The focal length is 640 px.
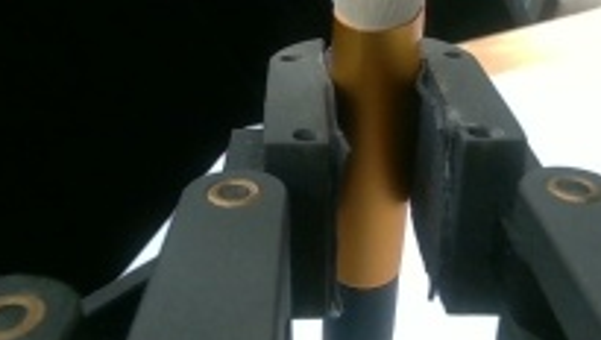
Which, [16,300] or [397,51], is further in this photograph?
[397,51]

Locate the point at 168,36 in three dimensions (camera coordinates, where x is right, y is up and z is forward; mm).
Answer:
(-294, 300, 1418)

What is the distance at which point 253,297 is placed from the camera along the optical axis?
0.059 metres

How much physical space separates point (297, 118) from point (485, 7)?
1572 mm

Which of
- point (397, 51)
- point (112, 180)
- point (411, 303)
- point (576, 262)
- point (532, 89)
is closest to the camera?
point (576, 262)

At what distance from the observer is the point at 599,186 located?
7.4cm

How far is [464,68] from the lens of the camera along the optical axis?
0.100 m

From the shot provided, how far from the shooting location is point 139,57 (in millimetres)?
1374

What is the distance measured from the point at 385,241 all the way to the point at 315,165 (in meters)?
0.030

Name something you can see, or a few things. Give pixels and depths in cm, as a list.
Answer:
- brush [376,57]: 9.5 cm

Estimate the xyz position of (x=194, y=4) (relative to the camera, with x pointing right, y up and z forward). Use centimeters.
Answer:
(-24.3, 38.4, 145.6)

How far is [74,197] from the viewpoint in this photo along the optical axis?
1291mm

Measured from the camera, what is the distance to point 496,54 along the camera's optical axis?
503mm

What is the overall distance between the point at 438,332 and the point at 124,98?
1160 millimetres

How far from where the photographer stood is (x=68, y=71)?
4.169 feet

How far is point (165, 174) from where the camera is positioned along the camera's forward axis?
142.3 cm

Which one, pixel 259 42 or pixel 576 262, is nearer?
pixel 576 262
